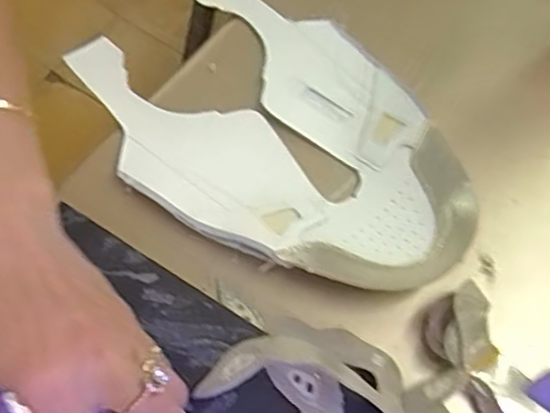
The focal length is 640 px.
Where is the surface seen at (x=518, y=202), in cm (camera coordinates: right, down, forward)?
(14.9, -0.2, 39.5)

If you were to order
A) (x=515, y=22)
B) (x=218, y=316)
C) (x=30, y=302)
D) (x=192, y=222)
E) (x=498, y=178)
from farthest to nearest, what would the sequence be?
(x=515, y=22) > (x=498, y=178) > (x=192, y=222) > (x=218, y=316) > (x=30, y=302)

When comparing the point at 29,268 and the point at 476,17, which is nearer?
the point at 29,268

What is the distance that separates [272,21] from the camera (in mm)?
440

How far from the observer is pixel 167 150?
378 mm

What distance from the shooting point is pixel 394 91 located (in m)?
0.41

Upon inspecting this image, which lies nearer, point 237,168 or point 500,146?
point 237,168

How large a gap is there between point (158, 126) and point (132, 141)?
0.02 m

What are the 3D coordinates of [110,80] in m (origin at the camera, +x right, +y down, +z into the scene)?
(-0.101, -0.078, 0.396)

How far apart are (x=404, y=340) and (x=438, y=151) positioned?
4.64 inches

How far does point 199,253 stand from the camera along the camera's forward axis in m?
0.35

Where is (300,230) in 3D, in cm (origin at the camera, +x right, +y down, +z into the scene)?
(1.4, 1.4, 35.5)

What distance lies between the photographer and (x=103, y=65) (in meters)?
0.40

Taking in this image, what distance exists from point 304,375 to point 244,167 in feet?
0.44

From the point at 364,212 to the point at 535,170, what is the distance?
118 mm

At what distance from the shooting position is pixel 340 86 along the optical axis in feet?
1.37

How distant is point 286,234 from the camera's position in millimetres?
352

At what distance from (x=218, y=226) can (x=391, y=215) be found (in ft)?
0.34

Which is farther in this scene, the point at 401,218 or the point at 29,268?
the point at 401,218

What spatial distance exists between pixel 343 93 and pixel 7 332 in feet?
0.84

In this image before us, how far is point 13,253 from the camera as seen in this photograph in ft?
0.86

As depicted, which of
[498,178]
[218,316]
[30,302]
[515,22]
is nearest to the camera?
[30,302]

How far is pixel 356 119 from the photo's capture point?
1.332 feet
